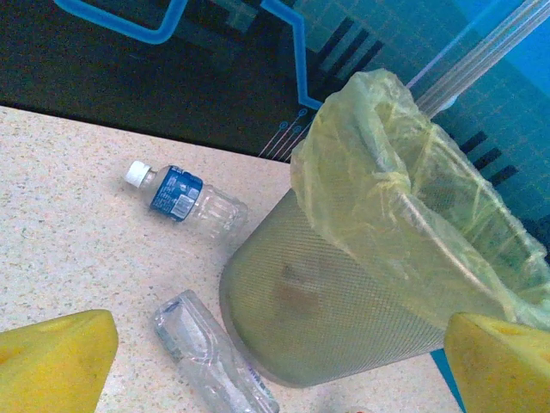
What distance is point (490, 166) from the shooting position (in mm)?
635

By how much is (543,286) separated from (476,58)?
0.502 metres

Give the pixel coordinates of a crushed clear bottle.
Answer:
(210, 358)

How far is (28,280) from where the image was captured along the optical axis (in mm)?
312

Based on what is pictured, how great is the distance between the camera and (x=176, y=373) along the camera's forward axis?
342mm

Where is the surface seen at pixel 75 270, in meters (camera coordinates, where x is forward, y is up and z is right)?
(0.342, -0.066, -0.206)

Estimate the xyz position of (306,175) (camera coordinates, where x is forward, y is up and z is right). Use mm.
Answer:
(278, 25, 26)

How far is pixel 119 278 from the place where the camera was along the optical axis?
0.364 meters

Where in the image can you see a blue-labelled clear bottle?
(185,197)

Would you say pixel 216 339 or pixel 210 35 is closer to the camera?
pixel 216 339

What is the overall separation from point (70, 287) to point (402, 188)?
0.321 m

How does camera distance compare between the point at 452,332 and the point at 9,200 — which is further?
the point at 9,200

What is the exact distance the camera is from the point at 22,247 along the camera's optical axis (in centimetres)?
32.5

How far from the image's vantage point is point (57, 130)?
429mm

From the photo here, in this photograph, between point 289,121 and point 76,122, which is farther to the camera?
point 289,121

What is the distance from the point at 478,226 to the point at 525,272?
0.080m

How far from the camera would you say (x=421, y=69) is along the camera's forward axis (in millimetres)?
646

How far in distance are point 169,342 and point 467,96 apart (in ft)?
2.288

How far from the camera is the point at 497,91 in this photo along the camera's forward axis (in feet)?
2.075
